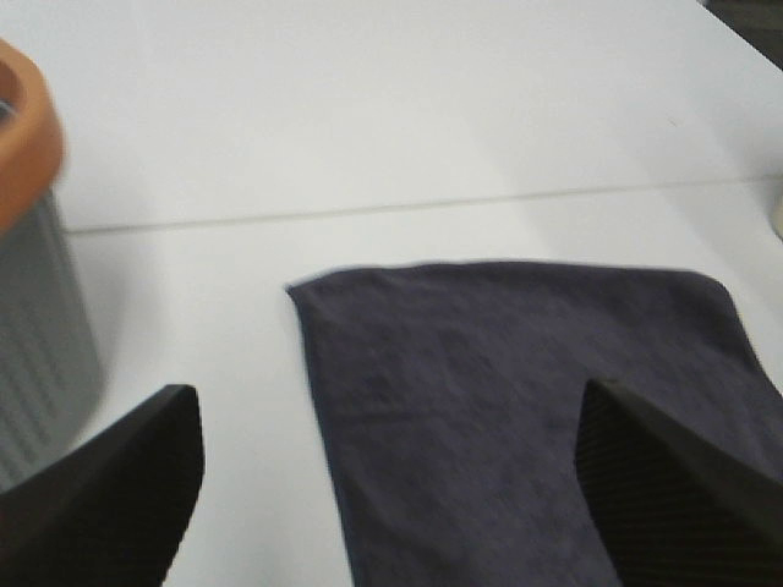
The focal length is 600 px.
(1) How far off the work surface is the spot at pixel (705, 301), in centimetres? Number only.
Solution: 2.5
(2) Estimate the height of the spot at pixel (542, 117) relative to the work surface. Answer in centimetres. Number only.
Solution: 0.0
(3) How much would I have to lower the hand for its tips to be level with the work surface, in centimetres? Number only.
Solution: 24.1
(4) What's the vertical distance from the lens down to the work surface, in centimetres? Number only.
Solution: 35.1
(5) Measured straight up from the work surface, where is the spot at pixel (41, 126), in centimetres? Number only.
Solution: 19.7
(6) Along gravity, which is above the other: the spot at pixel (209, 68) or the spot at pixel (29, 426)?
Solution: spot at pixel (29, 426)
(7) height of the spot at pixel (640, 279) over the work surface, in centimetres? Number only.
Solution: 2.0
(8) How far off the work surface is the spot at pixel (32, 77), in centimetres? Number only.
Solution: 20.0
